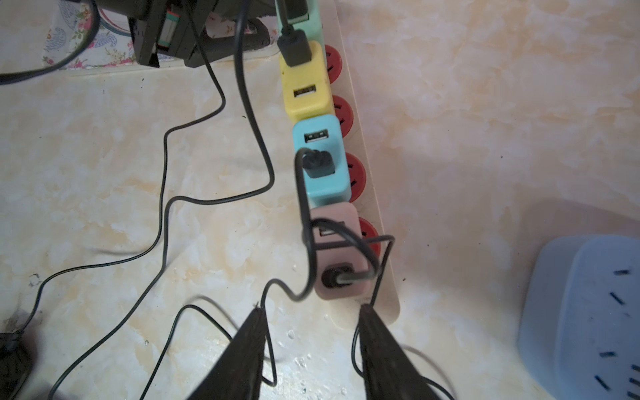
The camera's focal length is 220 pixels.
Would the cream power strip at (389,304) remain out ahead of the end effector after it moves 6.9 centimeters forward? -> no
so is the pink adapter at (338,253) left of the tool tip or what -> no
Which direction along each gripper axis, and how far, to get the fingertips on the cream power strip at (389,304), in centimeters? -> right by 4.9 centimeters; down by 3.6 centimeters; forward by 3.7 centimeters
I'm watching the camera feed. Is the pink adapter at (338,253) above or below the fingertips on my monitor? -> above
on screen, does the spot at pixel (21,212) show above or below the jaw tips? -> above
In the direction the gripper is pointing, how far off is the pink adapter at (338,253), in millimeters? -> approximately 14 millimeters
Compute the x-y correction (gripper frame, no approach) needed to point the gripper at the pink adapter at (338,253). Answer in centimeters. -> right by 1.1 centimeters; up by 2.2 centimeters
